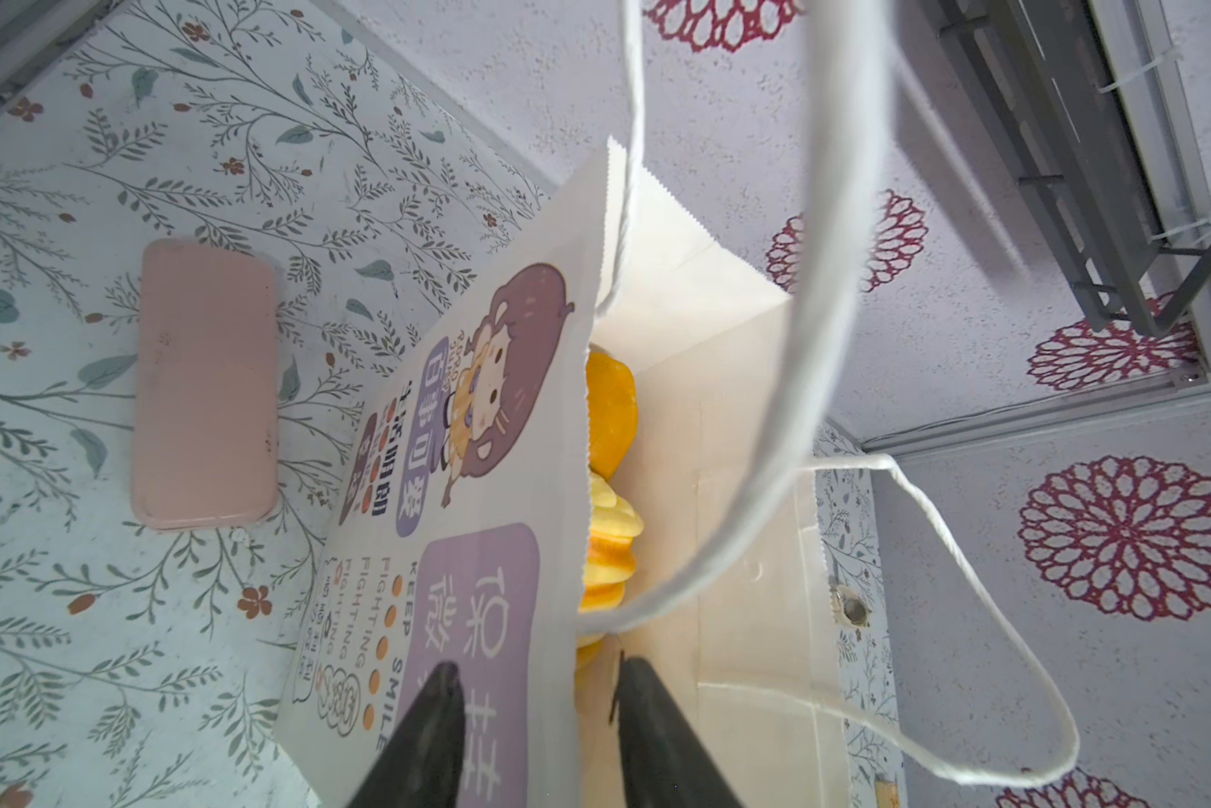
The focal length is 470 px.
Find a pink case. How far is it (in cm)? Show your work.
Position in the image: (205, 436)
Edges: (204, 246), (204, 527)
Apparent size = 527 - 246 = 281 px
Actual size ~ 16.3 cm
Depth = focal length * actual size / apparent size = 470 * 16.3 / 281 = 27.3 cm
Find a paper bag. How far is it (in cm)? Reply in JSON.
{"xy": [448, 577], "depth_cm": 14.5}
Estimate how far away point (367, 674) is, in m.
0.183
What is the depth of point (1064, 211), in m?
0.375
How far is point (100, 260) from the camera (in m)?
0.291
